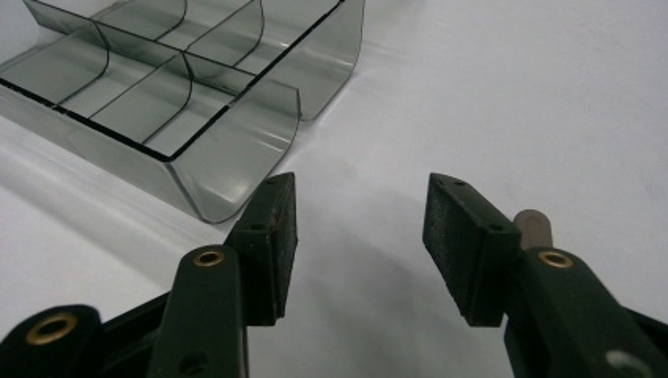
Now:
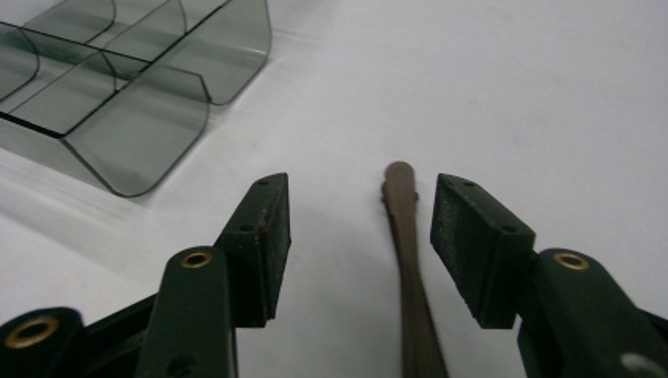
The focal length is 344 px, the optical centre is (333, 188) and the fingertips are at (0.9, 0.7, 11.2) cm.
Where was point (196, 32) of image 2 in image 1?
[300, 44]
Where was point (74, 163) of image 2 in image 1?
[171, 187]
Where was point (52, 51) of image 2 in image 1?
[124, 47]
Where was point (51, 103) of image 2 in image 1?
[129, 108]
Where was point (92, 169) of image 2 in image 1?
[188, 195]
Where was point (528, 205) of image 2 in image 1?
out of view
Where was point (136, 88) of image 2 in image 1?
[242, 105]
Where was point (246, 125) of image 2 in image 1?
[336, 146]
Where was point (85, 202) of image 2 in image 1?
[161, 222]
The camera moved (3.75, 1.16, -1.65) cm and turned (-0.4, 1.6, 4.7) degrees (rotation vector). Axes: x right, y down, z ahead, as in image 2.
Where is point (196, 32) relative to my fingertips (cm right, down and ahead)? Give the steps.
In image 1: (300, 44)
Lens distortion: small
Without the rotation = (300, 44) rotated by (0.4, -1.6, -4.7) degrees = (278, 44)
Parallax in x = 278 - 196 = 82 px
Pixels from centre = 278 - 333 = -55 px
Depth = (focal length * move right - pixels from centre * move ahead) / parallax = (344 * 3.75 - (-55) * (-1.65)) / 82 = (1290 - 90.75) / 82 = 1199.25 / 82 = 14.6 cm
Right of the camera = (x - centre x) * depth / focal length = (196 - 333) * 14.6 / 344 = -5.8 cm
Down from the camera = (y - centre y) * depth / focal length = (32 - 188) * 14.6 / 344 = -6.6 cm
From the fingertips = (right, down, depth) - fingertips = (-5.8, -6.6, 14.6) - (0.9, 0.7, 11.2) = (-6.7, -7.3, 3.4) cm
Between the fingers? no
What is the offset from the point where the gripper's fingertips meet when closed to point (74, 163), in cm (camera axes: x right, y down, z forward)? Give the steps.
In image 1: (171, 187)
Lens distortion: small
Without the rotation = (171, 187) rotated by (0.4, -1.6, -4.7) degrees = (160, 198)
Parallax in x = 160 - 74 = 86 px
Pixels from centre = 160 - 333 = -173 px
Depth = (focal length * move right - pixels from centre * move ahead) / parallax = (344 * 3.75 - (-173) * (-1.65)) / 86 = (1290 - 285.45) / 86 = 1004.55 / 86 = 11.7 cm
Right of the camera = (x - centre x) * depth / focal length = (74 - 333) * 11.7 / 344 = -8.8 cm
Down from the camera = (y - centre y) * depth / focal length = (163 - 188) * 11.7 / 344 = -0.9 cm
From the fingertips = (right, down, depth) - fingertips = (-8.8, -0.9, 11.7) - (0.9, 0.7, 11.2) = (-9.7, -1.6, 0.5) cm
Between the fingers? no
